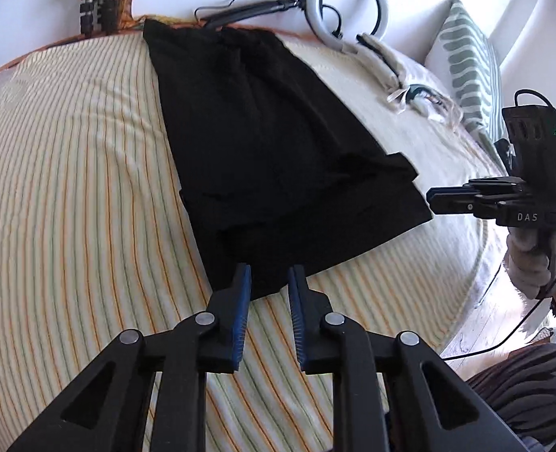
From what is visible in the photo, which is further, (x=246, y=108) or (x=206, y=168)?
(x=246, y=108)

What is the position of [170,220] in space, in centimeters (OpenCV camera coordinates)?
(-6.9, -0.3, 15.0)

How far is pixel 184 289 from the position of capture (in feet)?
0.436

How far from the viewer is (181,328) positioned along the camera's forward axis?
0.226 feet

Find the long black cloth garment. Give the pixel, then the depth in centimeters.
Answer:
[266,147], 19.8 centimeters

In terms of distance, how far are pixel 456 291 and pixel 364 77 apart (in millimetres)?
407

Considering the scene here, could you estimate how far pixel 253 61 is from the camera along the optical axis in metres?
0.258

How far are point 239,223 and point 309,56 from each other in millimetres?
379

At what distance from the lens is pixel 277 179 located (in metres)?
0.185

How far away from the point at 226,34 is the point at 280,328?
0.375 m

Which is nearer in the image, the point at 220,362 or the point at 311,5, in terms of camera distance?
the point at 220,362

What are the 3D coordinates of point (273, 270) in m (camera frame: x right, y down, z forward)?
(-0.003, 0.027, 0.151)

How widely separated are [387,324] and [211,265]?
13.3cm

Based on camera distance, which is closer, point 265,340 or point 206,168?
point 265,340

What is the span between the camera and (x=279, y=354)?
0.132 m

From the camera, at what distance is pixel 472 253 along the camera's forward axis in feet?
0.814

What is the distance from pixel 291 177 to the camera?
19.0 cm

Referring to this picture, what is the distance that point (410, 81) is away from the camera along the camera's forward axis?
0.392 metres

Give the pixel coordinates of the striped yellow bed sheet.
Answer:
(57, 179)
